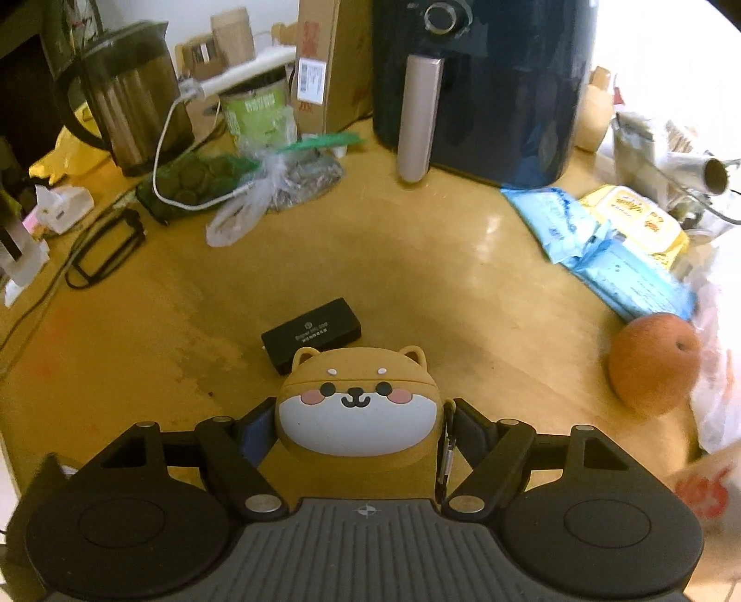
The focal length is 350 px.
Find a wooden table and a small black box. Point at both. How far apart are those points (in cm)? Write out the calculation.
Wooden table: pixel (417, 278), depth ~ 29.1 cm
Small black box: pixel (311, 335), depth ~ 24.5 cm
Difference across the image ~ 9.4 cm
Depth difference = 29.1 - 24.5 = 4.6 cm
Distance = sqrt(difference across the image**2 + depth difference**2) = sqrt(9.4**2 + 4.6**2) = 10.5 cm
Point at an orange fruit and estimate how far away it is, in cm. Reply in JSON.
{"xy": [653, 366], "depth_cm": 17.3}
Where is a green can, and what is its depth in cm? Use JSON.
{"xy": [257, 111], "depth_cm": 37.6}
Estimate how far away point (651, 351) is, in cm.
17.6
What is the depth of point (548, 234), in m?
0.293
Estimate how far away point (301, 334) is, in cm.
24.6
